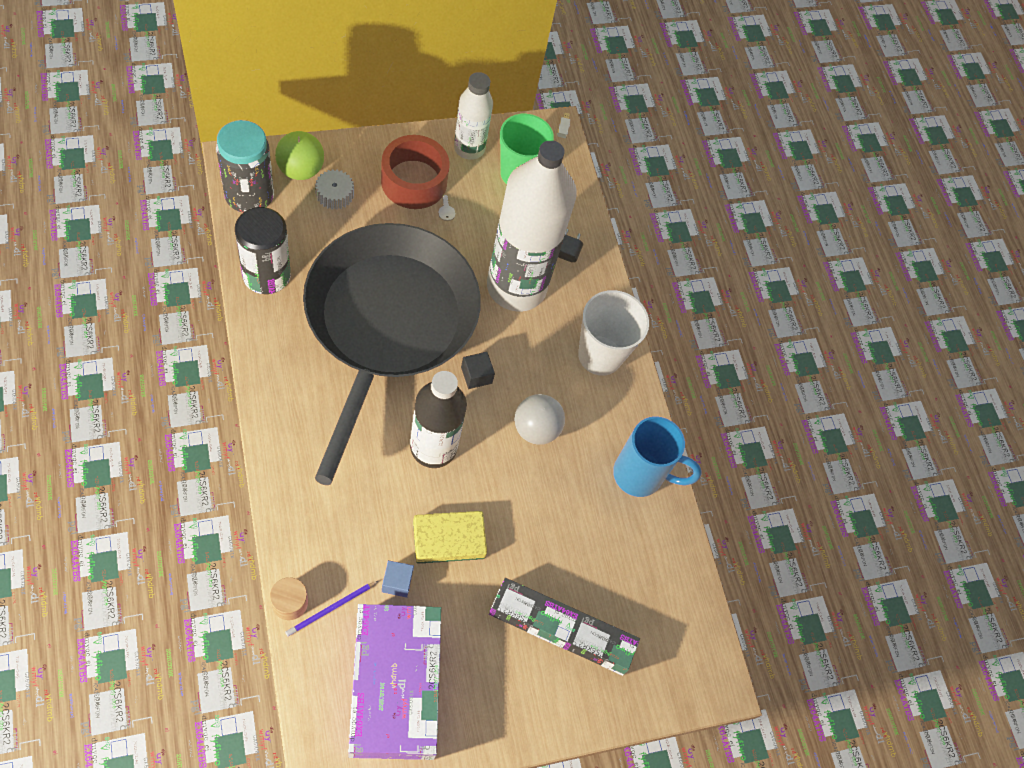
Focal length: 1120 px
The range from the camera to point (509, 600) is one hundred thirty-six centimetres.
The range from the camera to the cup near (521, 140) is one hundred sixty-six centimetres.
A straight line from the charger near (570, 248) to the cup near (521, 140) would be nineteen centimetres long.
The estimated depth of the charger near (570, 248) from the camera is one hundred sixty-one centimetres.
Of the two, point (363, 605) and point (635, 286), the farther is point (635, 286).
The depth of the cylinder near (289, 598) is one hundred thirty-three centimetres.
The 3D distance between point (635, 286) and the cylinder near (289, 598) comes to one hundred twenty-five centimetres.
